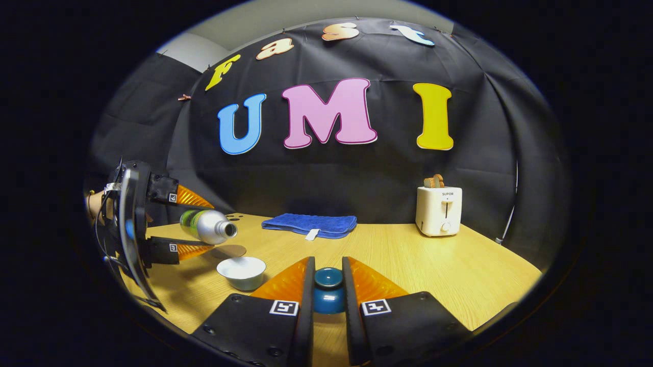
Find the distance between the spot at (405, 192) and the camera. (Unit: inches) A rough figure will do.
22 inches
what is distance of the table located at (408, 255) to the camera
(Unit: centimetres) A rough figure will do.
31 centimetres
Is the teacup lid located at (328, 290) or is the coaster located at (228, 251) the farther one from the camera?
The coaster
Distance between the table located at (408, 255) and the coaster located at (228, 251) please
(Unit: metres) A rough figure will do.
0.45 metres
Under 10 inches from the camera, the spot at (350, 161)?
No
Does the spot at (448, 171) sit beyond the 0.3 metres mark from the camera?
Yes
